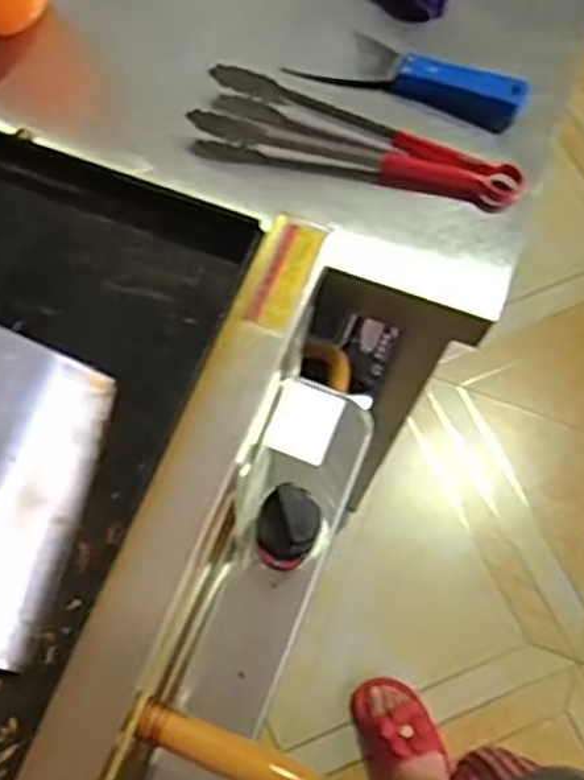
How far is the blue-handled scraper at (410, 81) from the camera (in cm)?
73.7
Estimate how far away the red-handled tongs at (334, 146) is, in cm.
73.2
